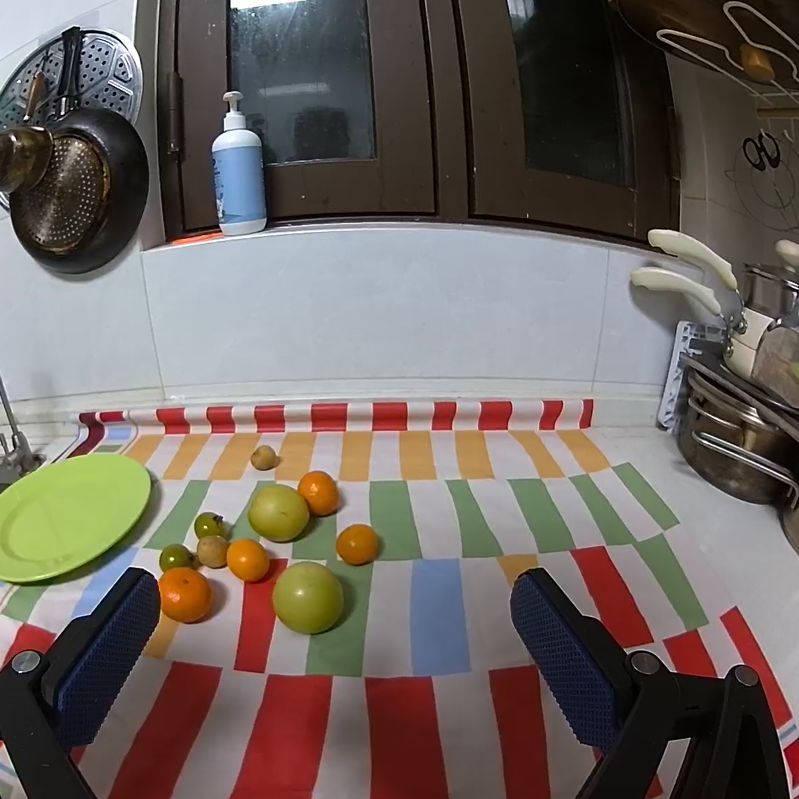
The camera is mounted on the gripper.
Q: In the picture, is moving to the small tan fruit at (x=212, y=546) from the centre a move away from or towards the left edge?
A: towards
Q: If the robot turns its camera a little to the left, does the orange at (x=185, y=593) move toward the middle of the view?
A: yes
